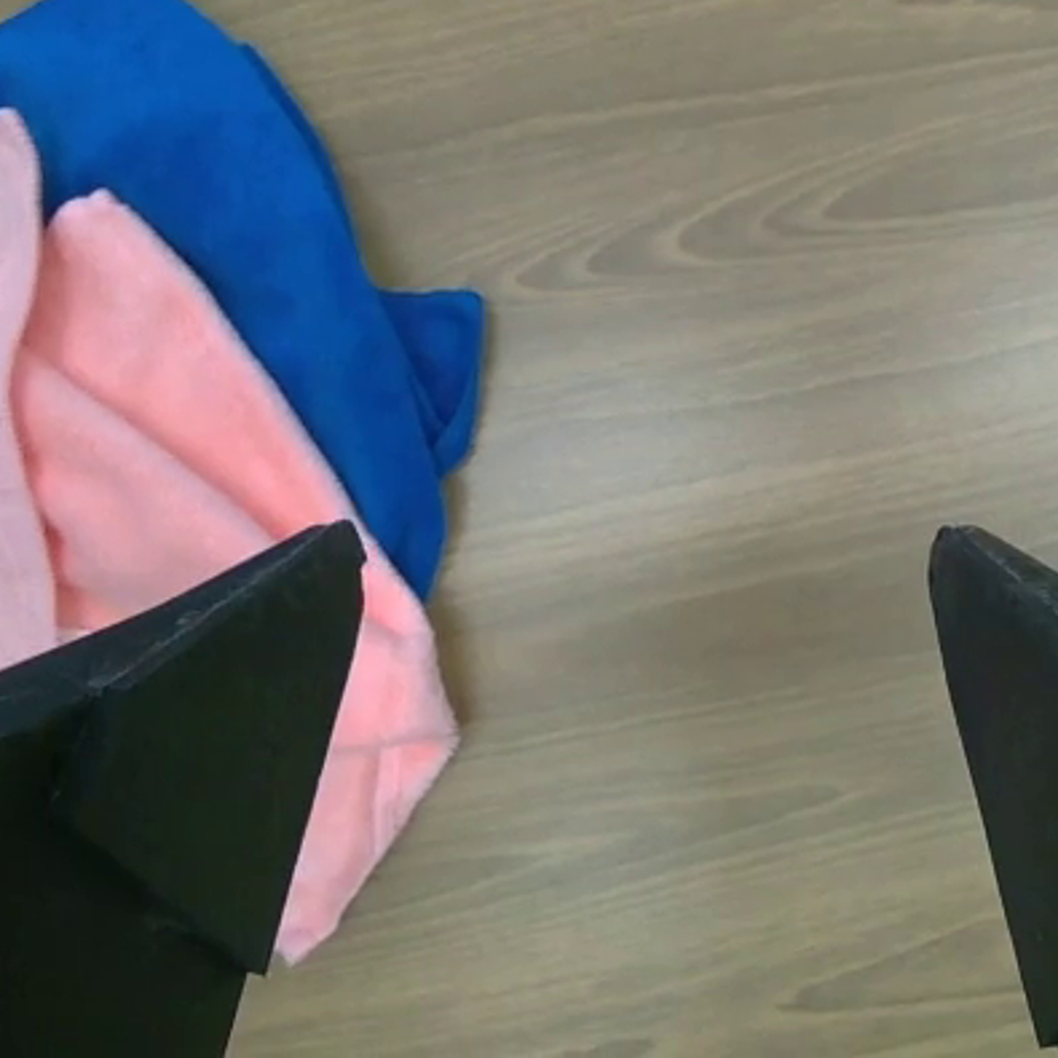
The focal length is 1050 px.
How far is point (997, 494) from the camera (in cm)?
39.1
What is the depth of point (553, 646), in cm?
39.1
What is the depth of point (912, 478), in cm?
39.2
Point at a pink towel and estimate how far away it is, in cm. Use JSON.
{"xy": [84, 448], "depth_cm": 35.1}
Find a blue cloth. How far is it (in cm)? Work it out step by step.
Location: (145, 105)
Endpoints: (4, 25), (471, 443)
Size in the image = sqrt((471 - 4)^2 + (443 - 25)^2) = 627 px
True size ≈ 22.9 cm
Depth = focal length * true size / size in the image = 1050 * 22.9 / 627 = 38.3 cm
